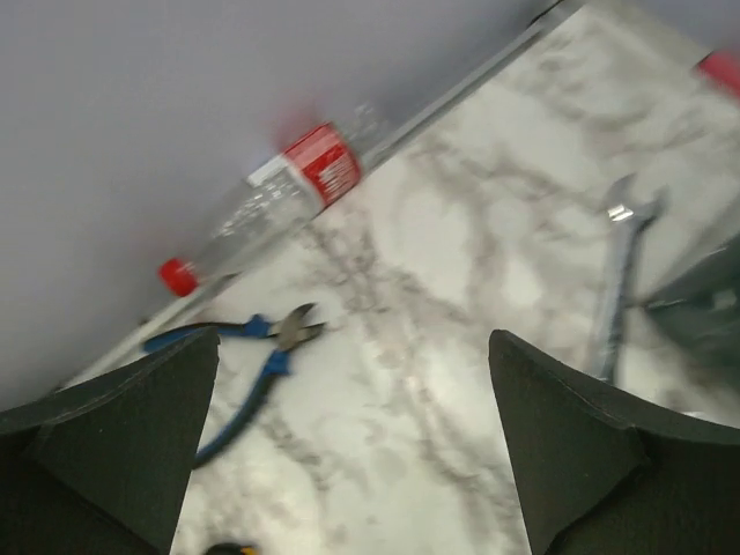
- how far sideways is the bottle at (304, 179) from the tool tip
Use mm. Return JSON. Count right as positive.
- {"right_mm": -49}
- In order to align with the wrench, should the arm translate left or right? Return JSON.
- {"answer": "right"}
- How much further along its pointing direction must the tool tip go to reach the level of the bottle in mm? Return JSON.
- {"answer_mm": 219}
- Is the wrench still farther away than 100 mm along the line the tool tip is pointing? Return JSON.
- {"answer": true}
